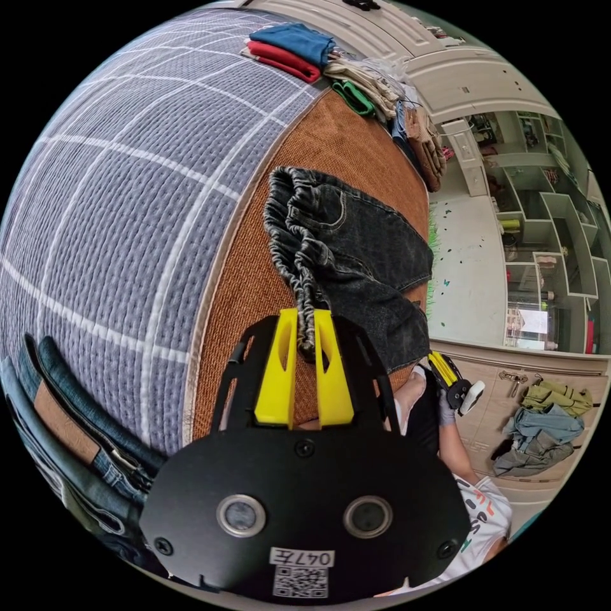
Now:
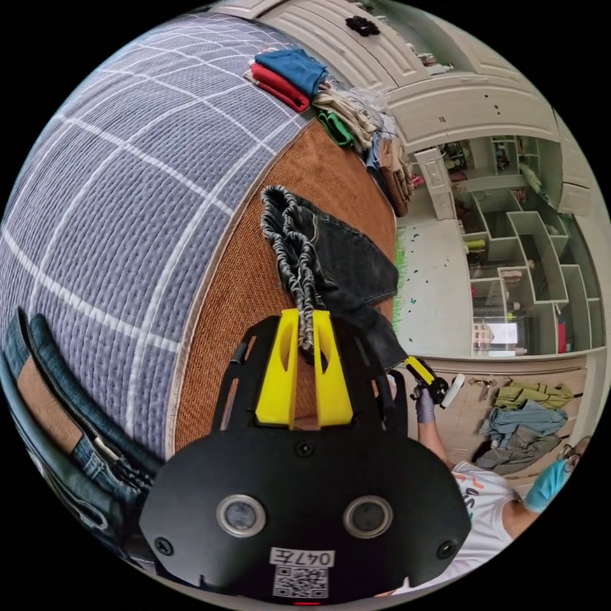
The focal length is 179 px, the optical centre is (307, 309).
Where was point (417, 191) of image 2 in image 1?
[449, 164]
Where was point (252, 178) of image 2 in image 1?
[260, 154]
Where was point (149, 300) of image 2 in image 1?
[151, 309]
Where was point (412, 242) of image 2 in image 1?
[444, 219]
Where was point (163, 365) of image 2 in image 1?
[173, 377]
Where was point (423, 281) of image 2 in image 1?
[457, 261]
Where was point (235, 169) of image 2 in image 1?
[239, 147]
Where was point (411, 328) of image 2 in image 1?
[444, 312]
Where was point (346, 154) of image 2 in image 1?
[369, 124]
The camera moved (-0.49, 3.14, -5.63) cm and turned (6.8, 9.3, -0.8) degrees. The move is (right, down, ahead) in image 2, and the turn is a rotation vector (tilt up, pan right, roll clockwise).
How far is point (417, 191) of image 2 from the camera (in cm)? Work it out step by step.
In image 1: (449, 164)
Lens distortion: too large to triangulate
Depth by eye ≈ 219.8 cm
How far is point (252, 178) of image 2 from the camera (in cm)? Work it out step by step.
In image 1: (260, 154)
Lens distortion: too large to triangulate
Depth by eye ≈ 34.7 cm
